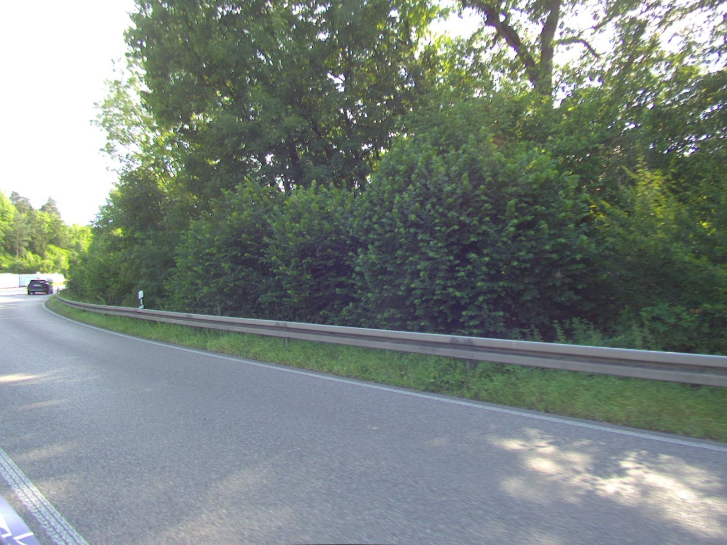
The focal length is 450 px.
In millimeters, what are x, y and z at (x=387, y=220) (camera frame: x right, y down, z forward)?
(456, -984, 8851)

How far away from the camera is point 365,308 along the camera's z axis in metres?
10.5

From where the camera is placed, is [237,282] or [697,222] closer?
[697,222]

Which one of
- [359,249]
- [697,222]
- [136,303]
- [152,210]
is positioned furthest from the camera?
[152,210]

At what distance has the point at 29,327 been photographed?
15.9 m

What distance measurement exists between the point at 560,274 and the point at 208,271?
30.7 ft

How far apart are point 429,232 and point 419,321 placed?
5.79 ft

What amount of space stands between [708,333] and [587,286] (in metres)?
1.81

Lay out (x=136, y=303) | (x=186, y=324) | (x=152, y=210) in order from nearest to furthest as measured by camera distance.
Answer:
(x=186, y=324) < (x=136, y=303) < (x=152, y=210)

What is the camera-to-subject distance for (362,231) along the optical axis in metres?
10.2

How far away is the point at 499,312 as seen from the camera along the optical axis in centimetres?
789

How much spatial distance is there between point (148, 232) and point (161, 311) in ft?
17.4

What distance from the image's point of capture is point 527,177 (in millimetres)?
8467

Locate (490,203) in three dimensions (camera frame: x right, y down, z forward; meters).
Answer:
(2.19, -1.16, 7.94)

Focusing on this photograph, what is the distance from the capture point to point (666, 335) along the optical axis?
7625 millimetres

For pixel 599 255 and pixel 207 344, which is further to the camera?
pixel 207 344

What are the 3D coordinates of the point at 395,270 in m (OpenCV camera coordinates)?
(0.71, -0.04, 10.17)

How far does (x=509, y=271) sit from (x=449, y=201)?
164cm

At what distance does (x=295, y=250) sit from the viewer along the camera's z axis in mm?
10719

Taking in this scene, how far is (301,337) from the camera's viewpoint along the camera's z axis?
8.53 metres

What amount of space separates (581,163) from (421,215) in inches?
217

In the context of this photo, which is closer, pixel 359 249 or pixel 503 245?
pixel 503 245

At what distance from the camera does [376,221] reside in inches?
365
